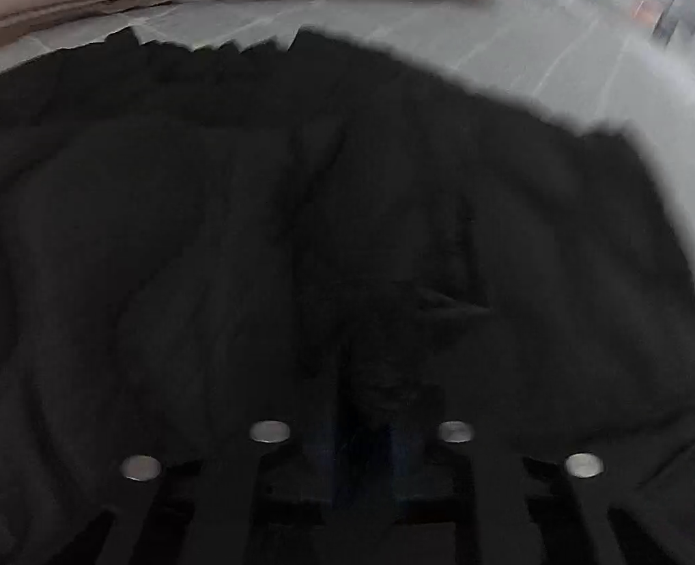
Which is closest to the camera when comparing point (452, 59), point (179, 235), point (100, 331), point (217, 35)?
point (100, 331)

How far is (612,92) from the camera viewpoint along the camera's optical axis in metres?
0.410

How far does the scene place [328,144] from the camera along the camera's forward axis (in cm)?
17.2

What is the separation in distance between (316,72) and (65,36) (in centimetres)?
20.2

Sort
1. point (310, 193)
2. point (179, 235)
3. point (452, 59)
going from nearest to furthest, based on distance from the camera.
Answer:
1. point (179, 235)
2. point (310, 193)
3. point (452, 59)

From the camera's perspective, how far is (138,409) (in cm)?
11.2

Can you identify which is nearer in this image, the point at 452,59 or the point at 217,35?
the point at 217,35

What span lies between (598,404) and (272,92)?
0.229 metres

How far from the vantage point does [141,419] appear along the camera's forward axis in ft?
0.365

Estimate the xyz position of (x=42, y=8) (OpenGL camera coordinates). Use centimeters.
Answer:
(-23.5, 19.9, -20.4)

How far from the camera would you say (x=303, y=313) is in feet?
0.457

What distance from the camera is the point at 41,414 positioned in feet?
0.327

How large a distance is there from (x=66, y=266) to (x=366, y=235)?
10.7cm

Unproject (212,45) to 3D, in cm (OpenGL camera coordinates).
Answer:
(-9.5, 16.2, -24.9)

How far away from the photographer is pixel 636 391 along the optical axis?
161 millimetres

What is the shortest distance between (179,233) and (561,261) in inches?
6.57

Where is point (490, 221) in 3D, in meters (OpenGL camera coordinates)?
(0.064, 0.027, -0.179)

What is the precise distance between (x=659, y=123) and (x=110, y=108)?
60.4 centimetres

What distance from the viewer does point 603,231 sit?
0.687 feet

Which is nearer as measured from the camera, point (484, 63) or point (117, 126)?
point (117, 126)

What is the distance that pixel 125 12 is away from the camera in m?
0.251

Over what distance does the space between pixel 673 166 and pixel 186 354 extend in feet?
1.677
